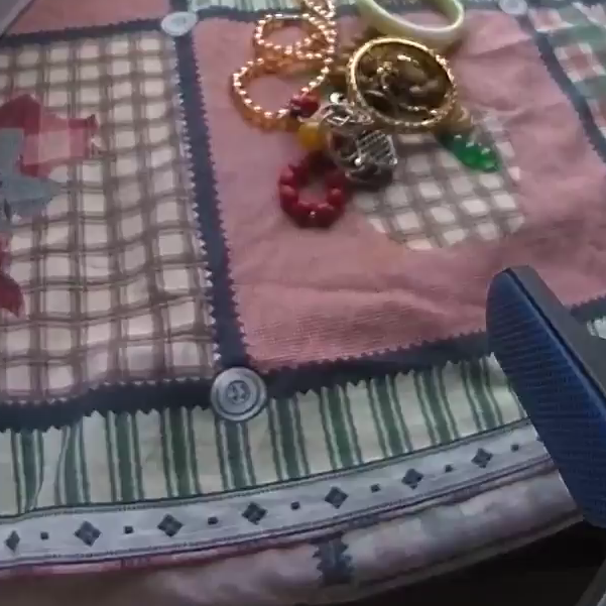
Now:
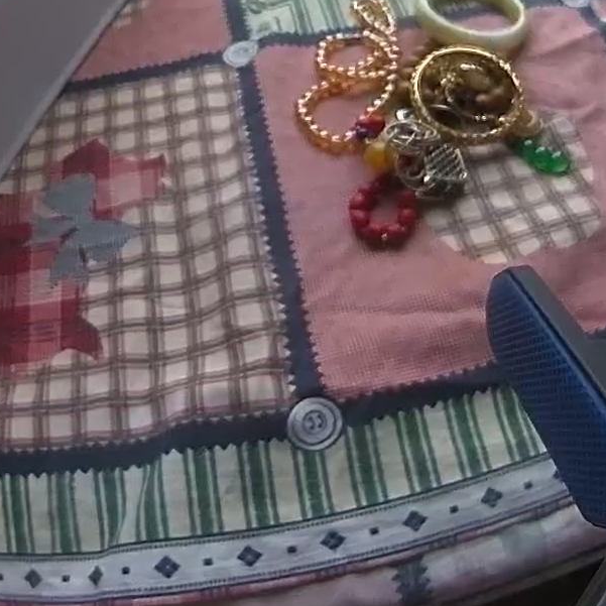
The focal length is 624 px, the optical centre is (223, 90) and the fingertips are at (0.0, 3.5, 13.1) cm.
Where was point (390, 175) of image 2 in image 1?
[322, 154]
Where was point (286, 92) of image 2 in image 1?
[223, 65]
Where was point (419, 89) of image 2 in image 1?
[355, 75]
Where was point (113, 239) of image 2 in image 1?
[39, 195]
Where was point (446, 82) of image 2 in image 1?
[382, 70]
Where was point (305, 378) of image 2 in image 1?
[229, 348]
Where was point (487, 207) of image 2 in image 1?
[415, 195]
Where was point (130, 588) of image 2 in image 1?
[49, 554]
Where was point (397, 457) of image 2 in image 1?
[319, 432]
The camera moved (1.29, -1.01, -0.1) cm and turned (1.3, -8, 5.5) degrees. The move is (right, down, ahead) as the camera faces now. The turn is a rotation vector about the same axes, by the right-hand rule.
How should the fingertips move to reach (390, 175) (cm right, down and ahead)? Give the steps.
Match in image 1: (322, 154)
Lens distortion: too large to triangulate
Estimated depth: about 31.2 cm
Right of the camera: about 8.6 cm
Down from the camera: about 4.4 cm
Offset = (right, down, depth) - fingertips = (8.6, 4.4, 31.2) - (0.0, 3.5, 13.1) = (8.6, 0.9, 18.1) cm
Would the fingertips close on that exact spot? no
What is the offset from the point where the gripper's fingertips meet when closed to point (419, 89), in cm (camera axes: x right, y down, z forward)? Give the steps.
Match in image 1: (355, 75)
Lens distortion: too large to triangulate
Estimated depth: about 34.2 cm
Right of the camera: about 11.2 cm
Down from the camera: about -0.1 cm
Offset = (right, down, depth) - fingertips = (11.2, -0.1, 34.2) - (0.0, 3.5, 13.1) = (11.2, -3.6, 21.1) cm
Would the fingertips close on that exact spot? no
